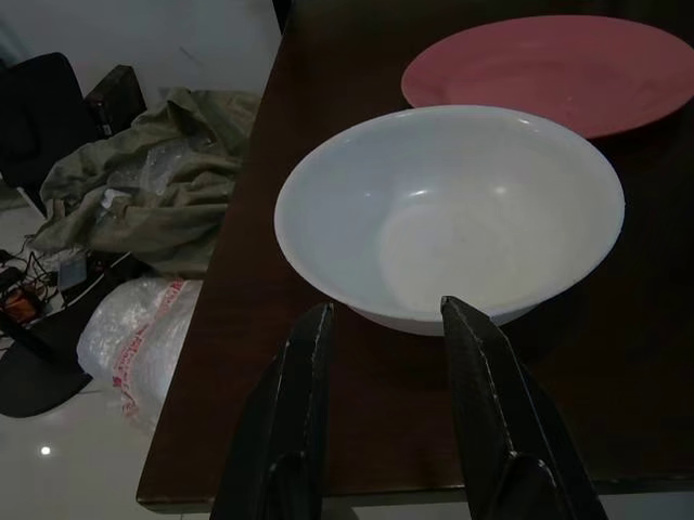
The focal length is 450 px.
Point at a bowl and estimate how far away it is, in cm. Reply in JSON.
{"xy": [488, 206], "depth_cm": 24.8}
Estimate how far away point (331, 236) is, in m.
0.229
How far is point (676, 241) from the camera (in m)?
0.222
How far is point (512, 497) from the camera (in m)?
0.070
